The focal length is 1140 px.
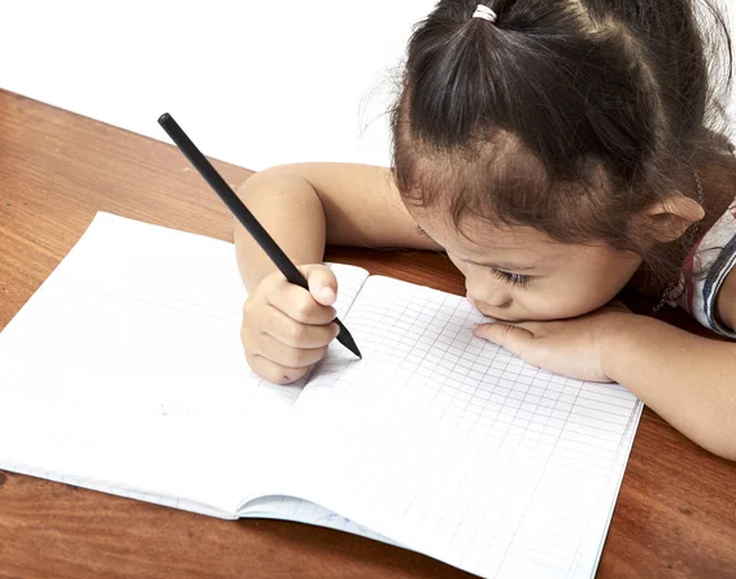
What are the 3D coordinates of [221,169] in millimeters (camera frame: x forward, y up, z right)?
(1085, 114, -139)

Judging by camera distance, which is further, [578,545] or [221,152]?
[221,152]

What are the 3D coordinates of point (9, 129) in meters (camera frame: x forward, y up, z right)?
(1.10, 0.15, -0.34)

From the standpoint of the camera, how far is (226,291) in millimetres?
905

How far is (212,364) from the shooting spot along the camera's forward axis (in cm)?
83

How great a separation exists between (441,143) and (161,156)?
42 cm

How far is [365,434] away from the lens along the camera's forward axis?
2.47ft

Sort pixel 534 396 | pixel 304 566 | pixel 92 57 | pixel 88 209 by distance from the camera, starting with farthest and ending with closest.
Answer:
pixel 92 57, pixel 88 209, pixel 534 396, pixel 304 566

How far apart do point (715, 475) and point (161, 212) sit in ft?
1.69

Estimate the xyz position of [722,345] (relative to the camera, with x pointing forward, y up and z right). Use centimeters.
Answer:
(81, -4, 25)

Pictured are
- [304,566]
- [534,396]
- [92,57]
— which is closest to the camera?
[304,566]

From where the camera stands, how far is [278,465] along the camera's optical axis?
723 mm

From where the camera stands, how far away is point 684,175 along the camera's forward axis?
80 centimetres

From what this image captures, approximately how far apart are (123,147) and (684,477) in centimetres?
61

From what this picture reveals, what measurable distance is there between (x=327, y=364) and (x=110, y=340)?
0.53 ft

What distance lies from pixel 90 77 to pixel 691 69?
71 cm

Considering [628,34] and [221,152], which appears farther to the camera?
[221,152]

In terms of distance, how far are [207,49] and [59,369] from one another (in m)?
0.58

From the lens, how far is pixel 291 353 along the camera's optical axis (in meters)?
0.79

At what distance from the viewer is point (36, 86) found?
1.20 meters

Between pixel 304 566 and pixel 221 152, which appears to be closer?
pixel 304 566

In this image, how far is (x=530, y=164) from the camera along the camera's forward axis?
72 cm

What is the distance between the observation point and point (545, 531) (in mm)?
702
